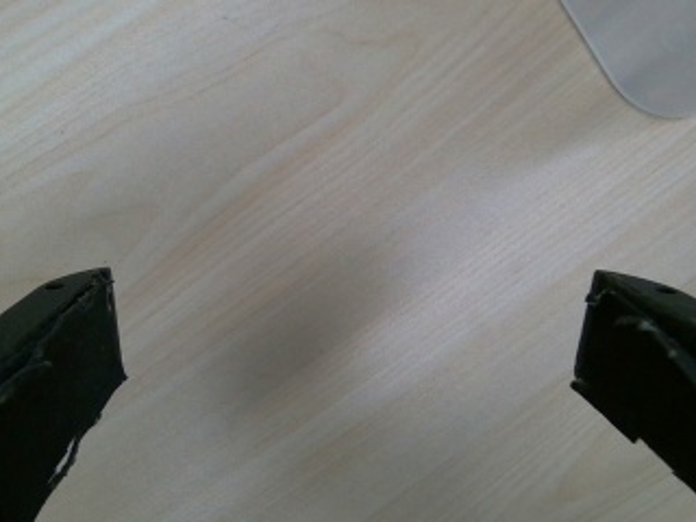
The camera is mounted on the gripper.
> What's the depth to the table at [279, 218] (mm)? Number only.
157
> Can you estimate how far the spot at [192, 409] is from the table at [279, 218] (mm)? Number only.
71
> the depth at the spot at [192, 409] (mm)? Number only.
155
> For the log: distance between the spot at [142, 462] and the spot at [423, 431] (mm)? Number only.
97
